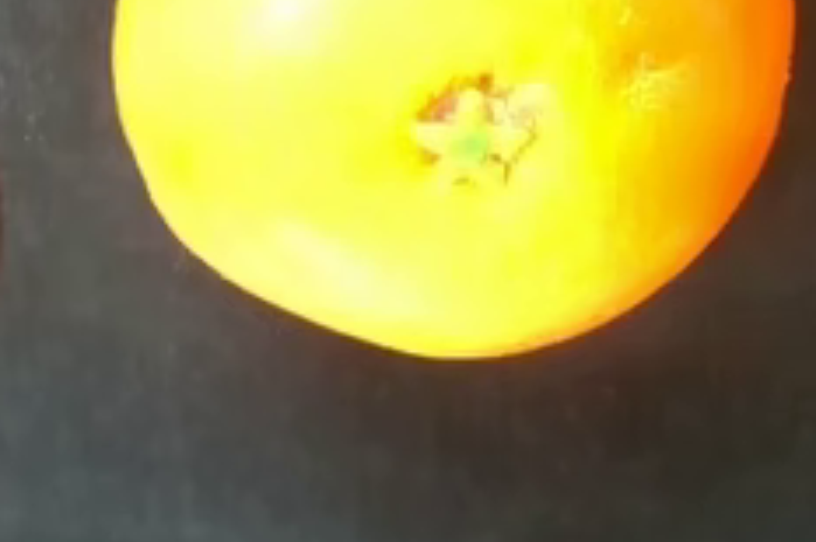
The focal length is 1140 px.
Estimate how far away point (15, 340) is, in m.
0.186
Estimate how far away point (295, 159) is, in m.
0.112
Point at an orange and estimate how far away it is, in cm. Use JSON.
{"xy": [453, 8], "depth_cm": 10.5}
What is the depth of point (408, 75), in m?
0.107
